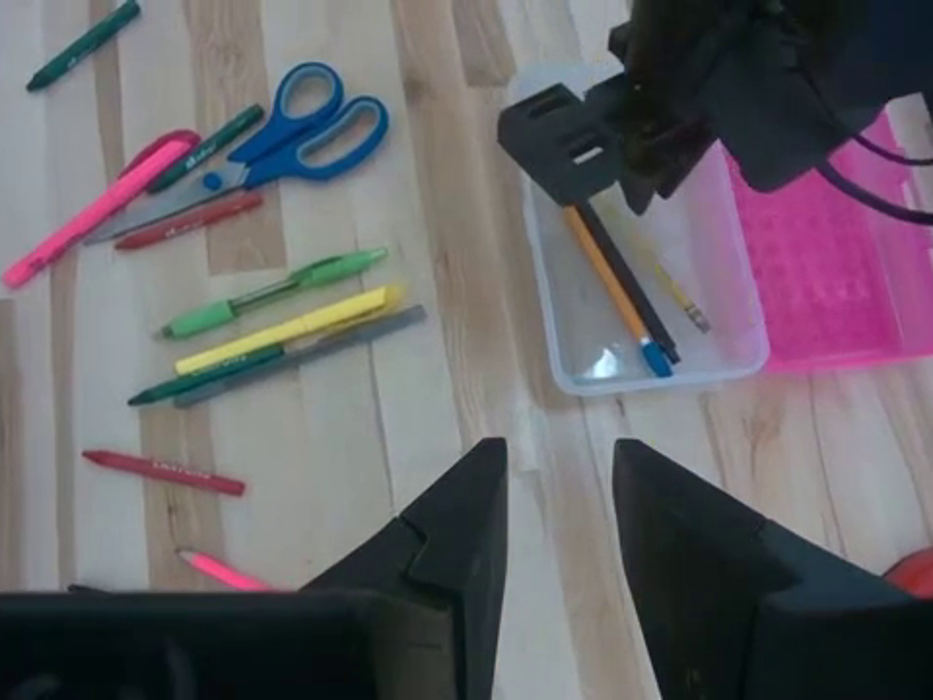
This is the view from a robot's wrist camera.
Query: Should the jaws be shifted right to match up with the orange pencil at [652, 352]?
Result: yes
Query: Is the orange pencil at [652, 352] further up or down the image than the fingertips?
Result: up
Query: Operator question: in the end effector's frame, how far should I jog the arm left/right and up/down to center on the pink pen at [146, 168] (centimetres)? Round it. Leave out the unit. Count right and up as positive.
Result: -22, 3
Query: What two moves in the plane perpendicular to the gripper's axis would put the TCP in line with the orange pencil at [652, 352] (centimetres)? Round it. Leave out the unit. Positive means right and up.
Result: 8, -8
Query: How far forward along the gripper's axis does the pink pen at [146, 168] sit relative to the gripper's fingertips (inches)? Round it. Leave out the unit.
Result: 12
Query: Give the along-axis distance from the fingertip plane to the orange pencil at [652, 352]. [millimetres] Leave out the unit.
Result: 272
